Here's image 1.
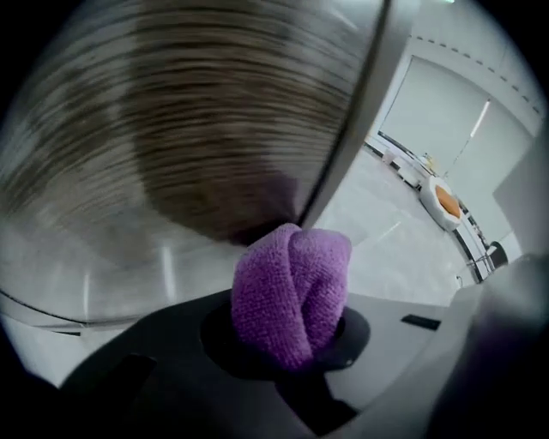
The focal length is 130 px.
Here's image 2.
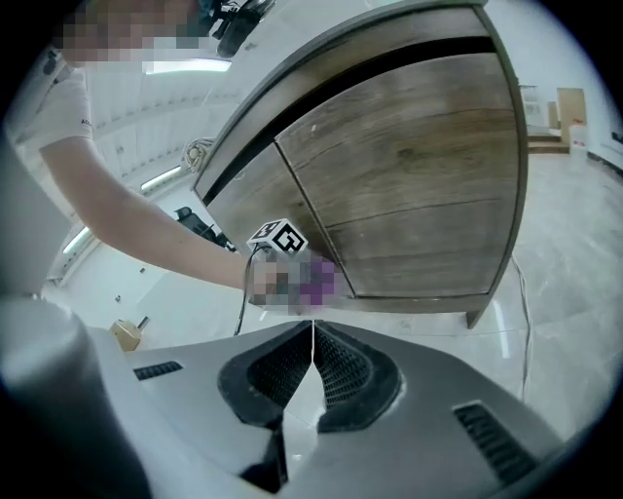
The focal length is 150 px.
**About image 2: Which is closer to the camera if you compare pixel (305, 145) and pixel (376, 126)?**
pixel (376, 126)

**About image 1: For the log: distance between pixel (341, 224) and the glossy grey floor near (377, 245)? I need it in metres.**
0.240

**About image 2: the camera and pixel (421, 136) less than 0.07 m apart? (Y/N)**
N

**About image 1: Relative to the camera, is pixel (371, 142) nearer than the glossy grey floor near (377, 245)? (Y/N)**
N

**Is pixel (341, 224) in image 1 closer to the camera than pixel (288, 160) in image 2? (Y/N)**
N

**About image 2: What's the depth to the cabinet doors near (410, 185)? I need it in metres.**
0.185

